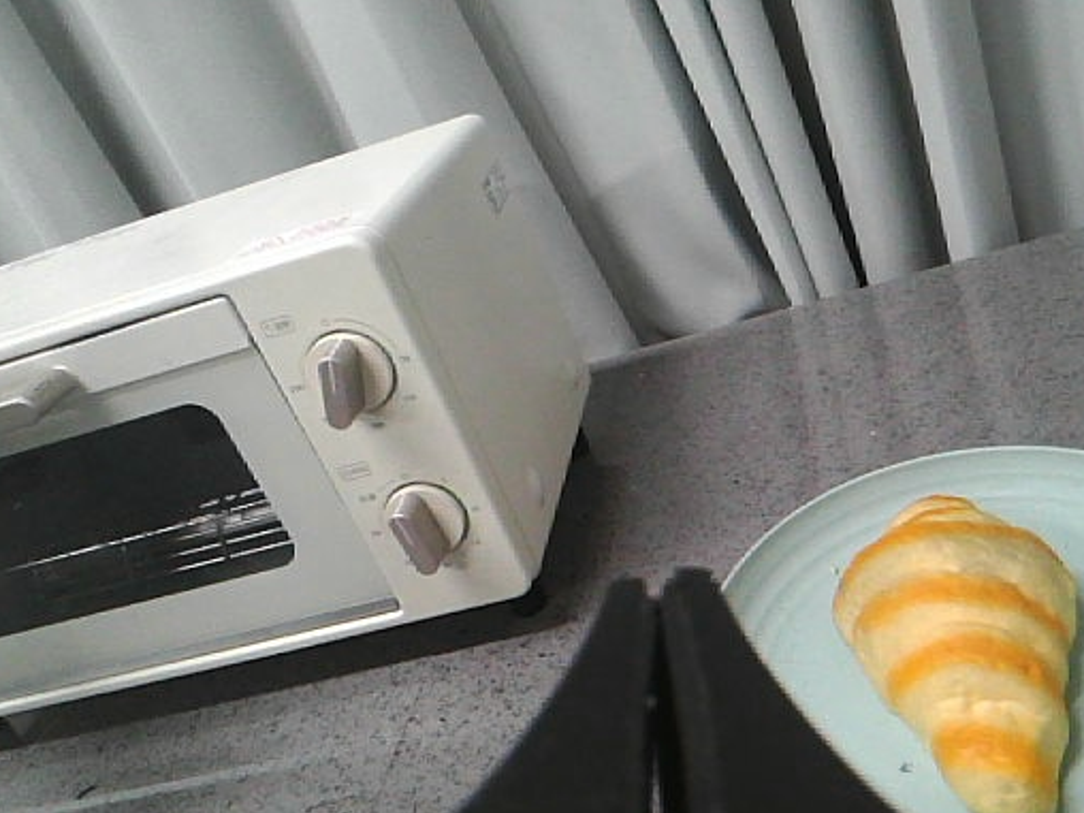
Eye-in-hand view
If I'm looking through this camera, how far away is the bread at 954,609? Roughly 34.7 centimeters
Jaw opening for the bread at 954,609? Roughly 9.4 centimeters
